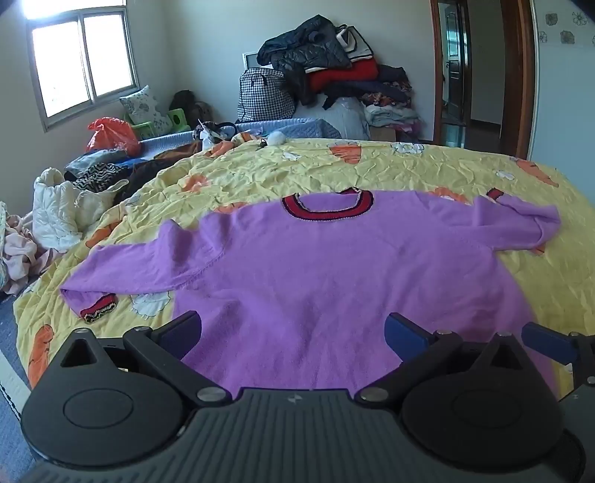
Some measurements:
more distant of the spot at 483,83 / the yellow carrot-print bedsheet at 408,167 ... the spot at 483,83
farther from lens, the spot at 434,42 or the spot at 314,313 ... the spot at 434,42
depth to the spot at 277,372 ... 0.26 m
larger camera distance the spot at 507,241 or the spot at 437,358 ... the spot at 507,241
